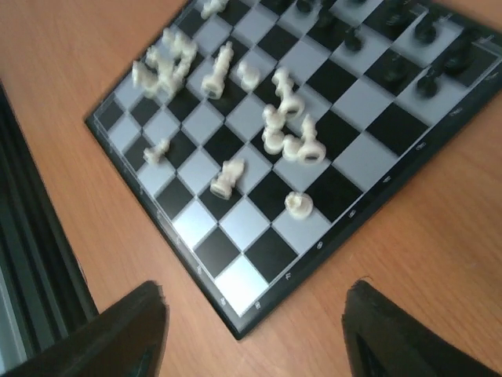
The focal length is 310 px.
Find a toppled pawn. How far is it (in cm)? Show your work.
Location: (299, 203)
Opposite edges: (289, 214), (308, 195)
Size in pixels = sqrt((308 - 289)**2 + (214 - 195)**2) = 27 px
Physical size ~ 1.9 cm
Distance from the camera = focal length * physical size / size in pixels = 310 * 1.9 / 27 = 21.8 cm
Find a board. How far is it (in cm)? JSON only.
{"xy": [241, 247], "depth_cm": 23.8}
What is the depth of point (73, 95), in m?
0.37
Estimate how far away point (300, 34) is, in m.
0.26
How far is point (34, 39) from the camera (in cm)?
42.9
